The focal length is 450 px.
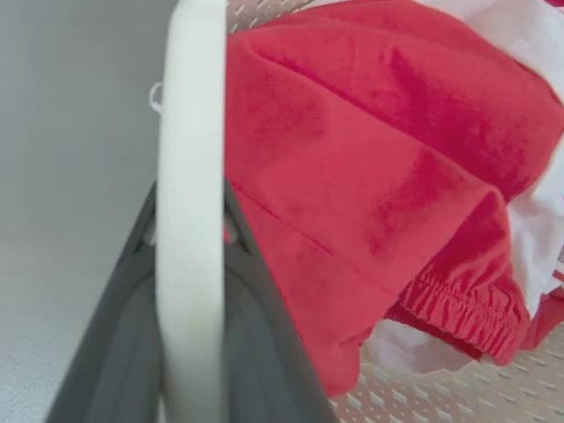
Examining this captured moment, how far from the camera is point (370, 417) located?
0.235m

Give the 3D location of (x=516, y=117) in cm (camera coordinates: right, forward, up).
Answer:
(7.8, 16.9, 3.3)

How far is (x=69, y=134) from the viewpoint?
20.8 cm

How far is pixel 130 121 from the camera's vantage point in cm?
21.9

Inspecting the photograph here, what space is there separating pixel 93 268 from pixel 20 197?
5.3 centimetres

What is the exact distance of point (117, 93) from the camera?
0.705 ft

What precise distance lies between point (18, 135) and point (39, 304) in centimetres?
8.8

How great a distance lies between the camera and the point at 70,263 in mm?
218

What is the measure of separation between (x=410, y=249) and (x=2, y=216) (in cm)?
18.3

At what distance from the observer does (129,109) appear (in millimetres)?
218

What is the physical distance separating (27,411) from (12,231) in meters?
0.096

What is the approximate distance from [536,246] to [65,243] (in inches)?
8.30

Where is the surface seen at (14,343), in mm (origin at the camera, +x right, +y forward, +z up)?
(-135, 212, -70)

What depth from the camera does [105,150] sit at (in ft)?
0.709

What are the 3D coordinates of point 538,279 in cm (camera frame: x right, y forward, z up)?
(10.4, 21.5, -2.7)

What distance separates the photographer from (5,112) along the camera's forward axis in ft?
0.638

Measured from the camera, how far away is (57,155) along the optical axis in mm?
207
